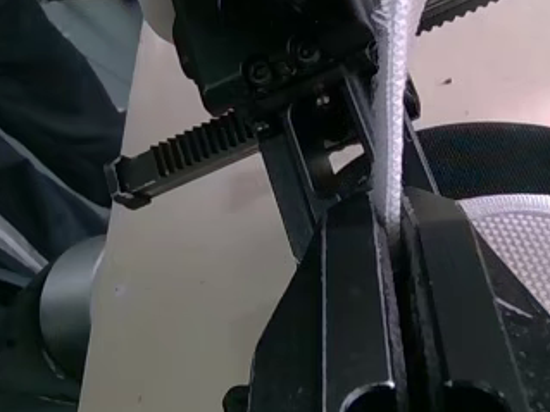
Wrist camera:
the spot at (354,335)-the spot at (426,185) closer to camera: The spot at (354,335)
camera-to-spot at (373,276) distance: 7.2 cm
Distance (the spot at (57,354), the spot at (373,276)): 32.4 cm
